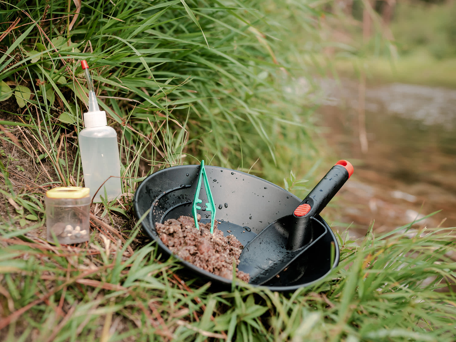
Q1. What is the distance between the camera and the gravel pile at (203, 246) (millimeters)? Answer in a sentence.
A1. The range from the camera to the gravel pile at (203, 246) is 455 millimeters.

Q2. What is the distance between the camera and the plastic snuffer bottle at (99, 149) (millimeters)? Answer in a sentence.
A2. The range from the camera to the plastic snuffer bottle at (99, 149) is 508 millimeters.

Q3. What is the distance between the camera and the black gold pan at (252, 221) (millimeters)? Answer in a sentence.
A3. The range from the camera to the black gold pan at (252, 221) is 558 millimeters.

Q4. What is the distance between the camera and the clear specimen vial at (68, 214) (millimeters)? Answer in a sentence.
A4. The range from the camera to the clear specimen vial at (68, 214) is 438 millimeters.

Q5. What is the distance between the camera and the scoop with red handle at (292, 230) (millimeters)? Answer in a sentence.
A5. The range from the camera to the scoop with red handle at (292, 230) is 517 millimeters.

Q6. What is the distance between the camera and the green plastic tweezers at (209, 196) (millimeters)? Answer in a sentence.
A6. The range from the camera to the green plastic tweezers at (209, 196) is 521 millimeters.

